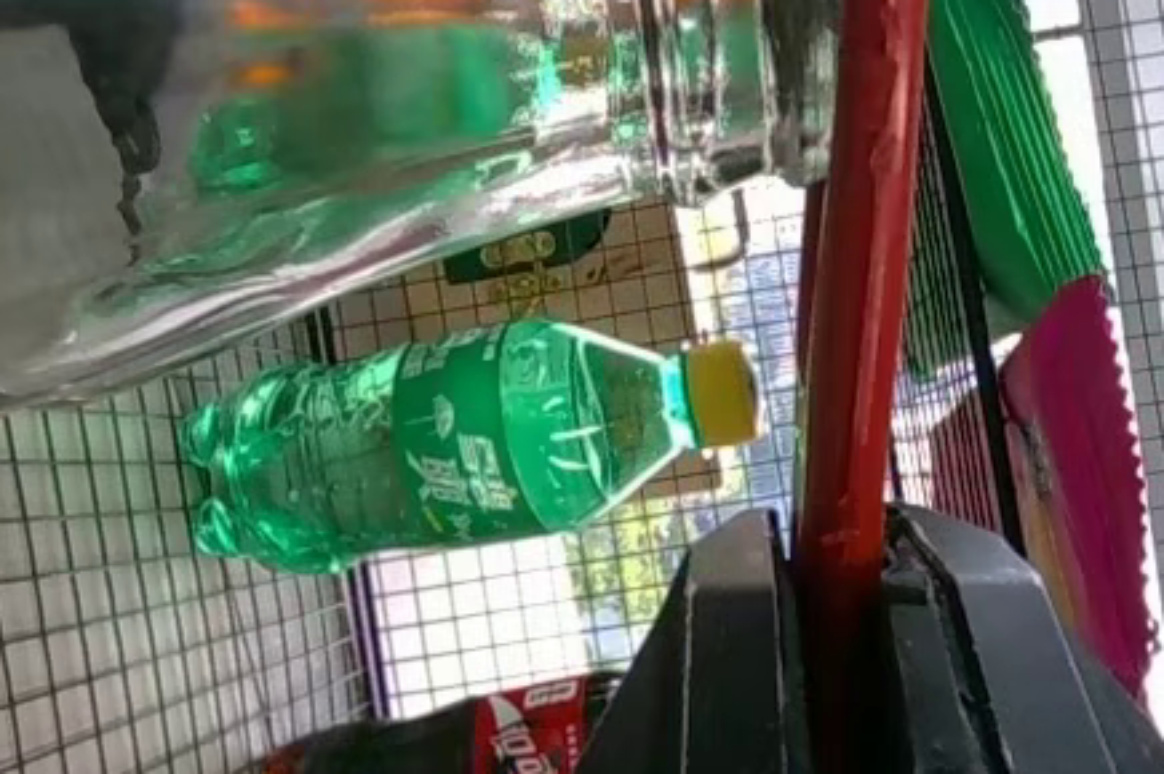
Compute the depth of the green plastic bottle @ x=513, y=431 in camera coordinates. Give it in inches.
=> 10.7 in
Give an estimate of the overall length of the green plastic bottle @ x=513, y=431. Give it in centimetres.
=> 15.5 cm
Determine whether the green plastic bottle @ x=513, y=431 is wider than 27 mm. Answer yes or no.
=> yes
